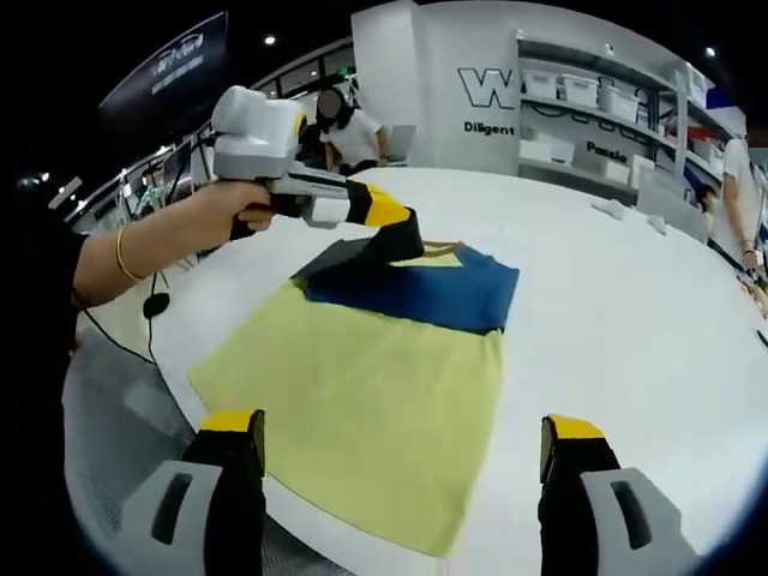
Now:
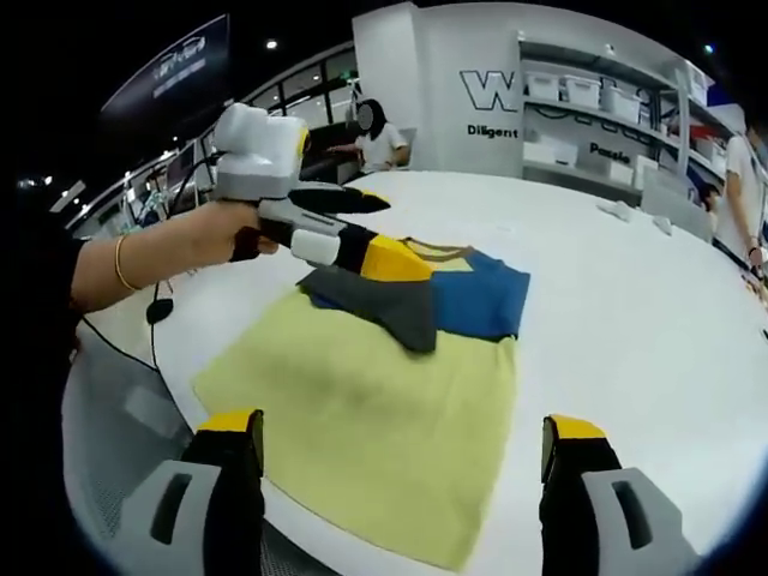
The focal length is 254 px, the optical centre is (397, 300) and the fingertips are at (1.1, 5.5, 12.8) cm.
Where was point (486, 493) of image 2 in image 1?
[471, 484]
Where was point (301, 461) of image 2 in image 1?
[295, 448]
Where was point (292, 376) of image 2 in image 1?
[287, 367]
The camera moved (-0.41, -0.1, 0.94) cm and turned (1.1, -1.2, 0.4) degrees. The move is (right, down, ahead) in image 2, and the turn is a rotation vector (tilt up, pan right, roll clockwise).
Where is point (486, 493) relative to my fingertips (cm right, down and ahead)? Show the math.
Match in image 1: (471, 484)
Lens distortion: too large to triangulate
Depth by eye ~ 14.9 cm
Right of the camera ~ 7.0 cm
Down from the camera ~ 15.3 cm
From the fingertips = (right, down, depth) - fingertips = (7.0, 15.3, 14.9) - (1.1, 5.5, 12.8) = (5.9, 9.8, 2.1) cm
Between the fingers? no
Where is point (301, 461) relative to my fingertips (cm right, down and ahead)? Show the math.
Match in image 1: (295, 448)
Lens distortion: too large to triangulate
Depth by eye ~ 18.5 cm
Right of the camera ~ -8.7 cm
Down from the camera ~ 14.6 cm
From the fingertips = (right, down, depth) - fingertips = (-8.7, 14.6, 18.5) - (1.1, 5.5, 12.8) = (-9.8, 9.1, 5.7) cm
Between the fingers? no
